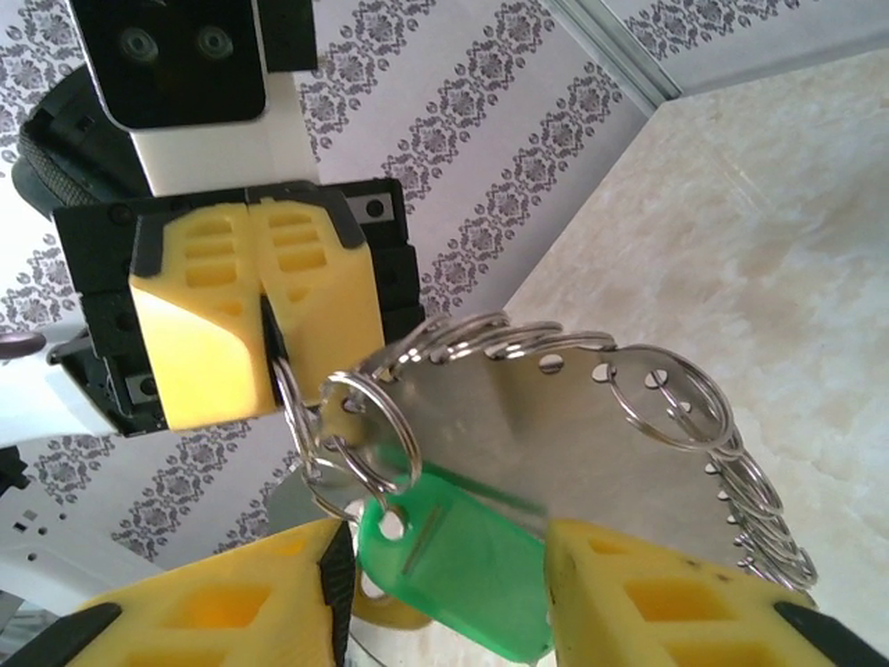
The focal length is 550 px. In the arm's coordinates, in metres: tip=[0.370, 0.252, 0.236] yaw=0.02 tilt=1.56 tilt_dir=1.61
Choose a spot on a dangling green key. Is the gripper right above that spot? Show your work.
Dangling green key: pixel (464, 566)
Spot straight below the gripper: below the picture
Gap right in the picture ≈ -0.006 m
Gap up in the picture ≈ 0.004 m
Picture right, in the arm's axes = (cos(yaw), sin(yaw)) = (cos(0.02), sin(0.02)) = (1.000, 0.020)
Picture up, in the arm's axes = (-sin(yaw), cos(yaw)) = (-0.020, 1.000)
Move = gap right × picture right + gap up × picture up = -0.006 × (1.000, 0.020) + 0.004 × (-0.020, 1.000) = (-0.006, 0.004) m
Target = tip + move = (0.370, 0.252) + (-0.006, 0.004) = (0.364, 0.256) m
Distance to move = √((-0.006)² + 0.004²) = 0.007 m
Lined up (within 0.02 m)? 0.007 < 0.02, so yes
